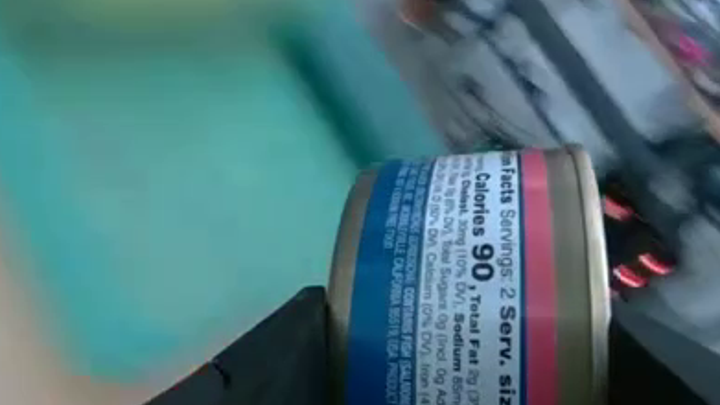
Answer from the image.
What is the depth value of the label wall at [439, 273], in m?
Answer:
0.09 metres
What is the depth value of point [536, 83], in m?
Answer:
2.66 metres
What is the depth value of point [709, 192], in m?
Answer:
2.48 metres
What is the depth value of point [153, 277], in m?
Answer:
0.30 metres
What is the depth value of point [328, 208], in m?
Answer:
0.42 metres
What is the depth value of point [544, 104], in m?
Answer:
2.66 metres
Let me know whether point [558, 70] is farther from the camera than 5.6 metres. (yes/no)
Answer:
no
